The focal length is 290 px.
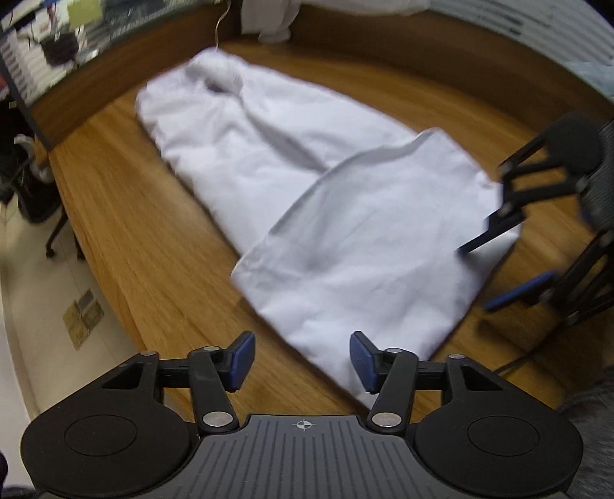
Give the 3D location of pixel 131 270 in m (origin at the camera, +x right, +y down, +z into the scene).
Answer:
(-0.175, 0.007, 0.251)

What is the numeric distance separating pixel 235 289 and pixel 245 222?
0.189ft

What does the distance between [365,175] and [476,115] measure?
0.984 feet

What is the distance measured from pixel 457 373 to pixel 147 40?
74.2 cm

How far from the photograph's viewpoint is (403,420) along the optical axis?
0.06 m

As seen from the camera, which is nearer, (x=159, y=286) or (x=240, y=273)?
(x=240, y=273)

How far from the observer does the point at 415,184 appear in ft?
0.85

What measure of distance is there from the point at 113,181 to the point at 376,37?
0.53 meters

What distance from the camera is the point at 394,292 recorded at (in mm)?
206

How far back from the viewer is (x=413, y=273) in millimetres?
213

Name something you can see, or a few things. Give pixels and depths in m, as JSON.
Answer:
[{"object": "wooden table", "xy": [154, 249], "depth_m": 0.261}]

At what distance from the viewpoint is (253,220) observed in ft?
0.79

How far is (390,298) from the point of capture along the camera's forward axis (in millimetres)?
205

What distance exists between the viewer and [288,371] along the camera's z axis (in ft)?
0.67

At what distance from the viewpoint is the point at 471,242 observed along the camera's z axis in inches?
8.25

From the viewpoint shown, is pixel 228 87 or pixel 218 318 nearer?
pixel 218 318

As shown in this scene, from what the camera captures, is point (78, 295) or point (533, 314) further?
point (78, 295)

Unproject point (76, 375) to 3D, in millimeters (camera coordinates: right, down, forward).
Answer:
(-941, 457, 829)
